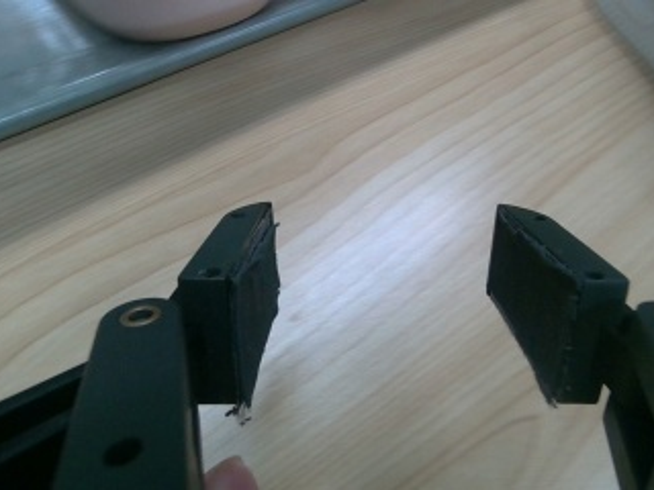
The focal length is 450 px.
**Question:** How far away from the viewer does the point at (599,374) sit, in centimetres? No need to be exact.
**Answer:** 8 cm

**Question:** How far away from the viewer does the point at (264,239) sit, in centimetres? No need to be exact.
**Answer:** 10 cm

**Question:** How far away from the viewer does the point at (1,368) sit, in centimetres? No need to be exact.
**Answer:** 14 cm

